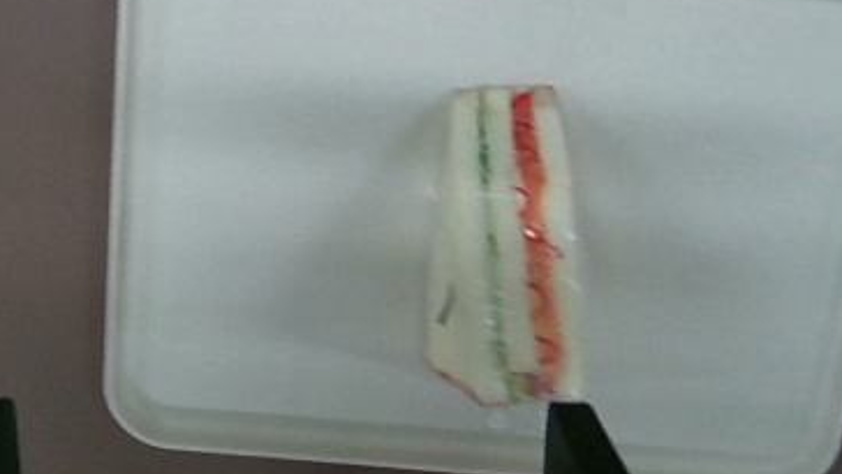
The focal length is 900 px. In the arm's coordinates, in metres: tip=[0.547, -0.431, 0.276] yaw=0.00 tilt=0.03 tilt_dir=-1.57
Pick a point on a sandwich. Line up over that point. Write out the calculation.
Sandwich: pixel (507, 246)
Spot straight below the gripper: (326, 124)
Error right in the picture ≈ 0.078 m
Error up in the picture ≈ -0.043 m
Picture right, in the arm's axes = (cos(yaw), sin(yaw)) = (cos(0.00), sin(0.00)) = (1.000, 0.000)
Picture up, in the arm's axes = (-sin(yaw), cos(yaw)) = (0.000, 1.000)
Move = error right * picture right + error up * picture up = 0.078 * (1.000, 0.000) + (-0.043) * (0.000, 1.000) = (0.078, -0.043) m
New position = tip + move = (0.547, -0.431) + (0.078, -0.043) = (0.625, -0.474) m
Distance to move = sqrt(0.078^2 + (-0.043)^2) = 0.089 m
Lined up before the move (within 0.02 m)? 0.089 >= 0.02, so no
